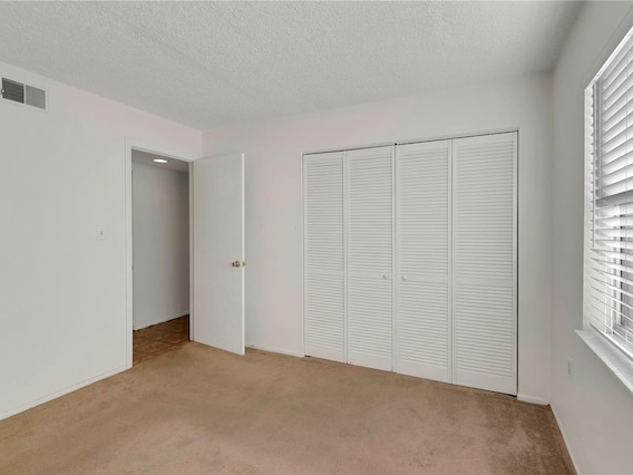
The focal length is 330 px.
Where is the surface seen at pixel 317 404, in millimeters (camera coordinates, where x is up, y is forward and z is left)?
(-1233, 2458, -7)

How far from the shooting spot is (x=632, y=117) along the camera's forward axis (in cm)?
122

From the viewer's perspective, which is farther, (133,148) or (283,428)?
(133,148)

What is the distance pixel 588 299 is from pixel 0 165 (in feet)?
12.1

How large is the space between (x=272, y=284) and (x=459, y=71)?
2.56 metres

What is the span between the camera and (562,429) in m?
1.99

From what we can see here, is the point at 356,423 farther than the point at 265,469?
Yes

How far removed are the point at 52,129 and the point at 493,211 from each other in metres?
3.44

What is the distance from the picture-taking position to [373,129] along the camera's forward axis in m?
2.98

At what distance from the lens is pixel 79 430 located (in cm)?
219

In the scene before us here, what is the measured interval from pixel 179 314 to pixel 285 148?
10.5ft

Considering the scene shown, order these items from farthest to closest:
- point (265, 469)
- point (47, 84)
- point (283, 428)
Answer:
point (47, 84) → point (283, 428) → point (265, 469)

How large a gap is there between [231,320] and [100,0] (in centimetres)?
276

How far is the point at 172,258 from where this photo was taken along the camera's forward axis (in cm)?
500

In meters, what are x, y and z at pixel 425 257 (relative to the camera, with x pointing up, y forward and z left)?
(-0.17, 2.82, -0.93)

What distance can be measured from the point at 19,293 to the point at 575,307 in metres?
3.58

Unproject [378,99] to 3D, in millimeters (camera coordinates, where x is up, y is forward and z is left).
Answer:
(1223, 2934, -552)

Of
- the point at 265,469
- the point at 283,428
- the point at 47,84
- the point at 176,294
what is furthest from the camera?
the point at 176,294

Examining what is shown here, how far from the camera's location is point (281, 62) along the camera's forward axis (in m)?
2.31

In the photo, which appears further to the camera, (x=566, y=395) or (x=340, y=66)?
(x=340, y=66)

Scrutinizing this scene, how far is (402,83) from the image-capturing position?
260 cm

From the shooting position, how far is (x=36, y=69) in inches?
96.0

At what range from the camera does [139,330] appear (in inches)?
174
